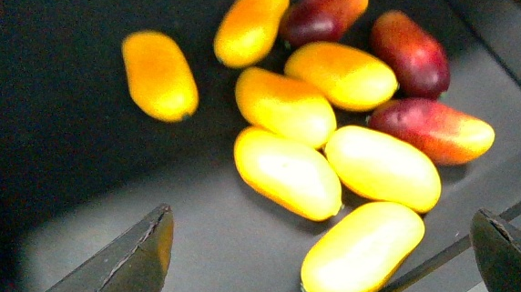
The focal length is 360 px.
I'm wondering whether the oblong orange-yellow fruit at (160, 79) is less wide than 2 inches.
no
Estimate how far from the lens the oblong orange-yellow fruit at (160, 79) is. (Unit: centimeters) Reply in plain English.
The distance between the lens and the oblong orange-yellow fruit at (160, 79) is 36.1 centimeters.
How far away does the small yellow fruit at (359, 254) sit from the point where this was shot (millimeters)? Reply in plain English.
The distance from the camera to the small yellow fruit at (359, 254) is 297 millimeters.
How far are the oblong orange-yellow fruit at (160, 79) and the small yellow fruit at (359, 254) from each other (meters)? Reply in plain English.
The distance from the oblong orange-yellow fruit at (160, 79) to the small yellow fruit at (359, 254) is 0.250 meters.
